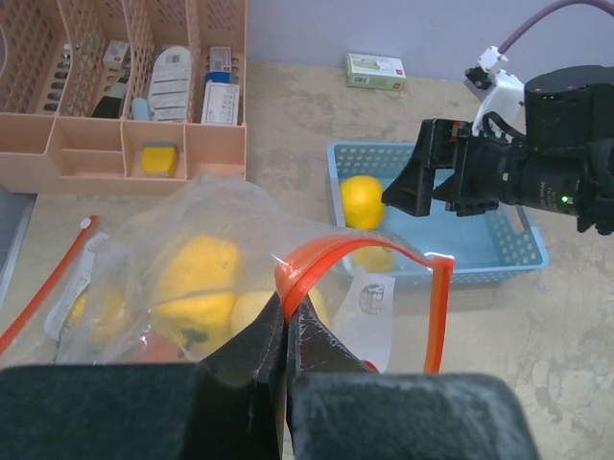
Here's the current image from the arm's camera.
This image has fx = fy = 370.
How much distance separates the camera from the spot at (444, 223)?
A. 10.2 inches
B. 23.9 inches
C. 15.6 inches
B
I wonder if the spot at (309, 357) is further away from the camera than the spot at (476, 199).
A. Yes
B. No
B
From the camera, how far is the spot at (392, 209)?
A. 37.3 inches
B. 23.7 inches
B
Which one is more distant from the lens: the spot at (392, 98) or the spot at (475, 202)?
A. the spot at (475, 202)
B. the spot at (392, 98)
B
